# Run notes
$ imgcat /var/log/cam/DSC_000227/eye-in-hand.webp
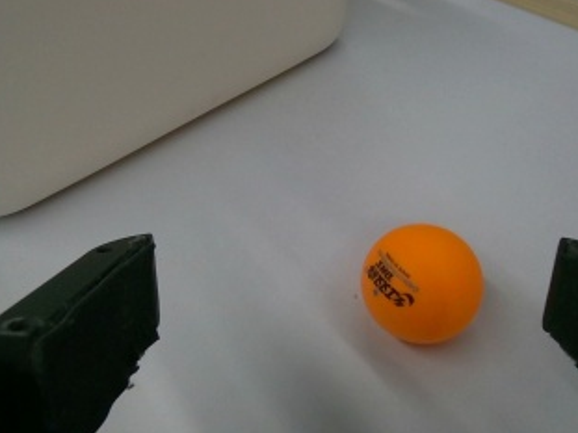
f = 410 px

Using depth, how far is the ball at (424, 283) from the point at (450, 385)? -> about 4.3 centimetres
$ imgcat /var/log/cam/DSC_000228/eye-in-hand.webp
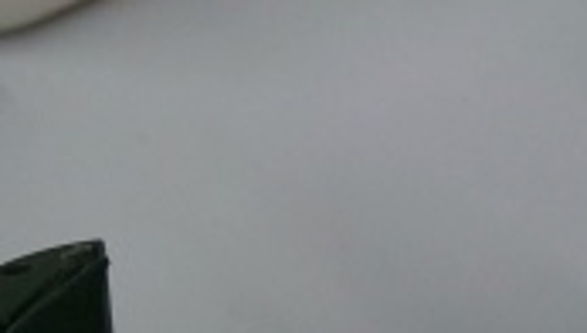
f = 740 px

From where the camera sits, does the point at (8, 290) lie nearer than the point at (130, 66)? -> yes
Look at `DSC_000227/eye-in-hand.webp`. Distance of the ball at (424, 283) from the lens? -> about 11.9 centimetres
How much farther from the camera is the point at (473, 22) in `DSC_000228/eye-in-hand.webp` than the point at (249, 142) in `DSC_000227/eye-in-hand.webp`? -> 5.4 centimetres
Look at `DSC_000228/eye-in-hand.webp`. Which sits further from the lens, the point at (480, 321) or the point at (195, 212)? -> the point at (195, 212)
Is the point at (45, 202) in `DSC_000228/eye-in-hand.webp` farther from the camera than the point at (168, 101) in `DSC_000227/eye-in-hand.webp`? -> yes
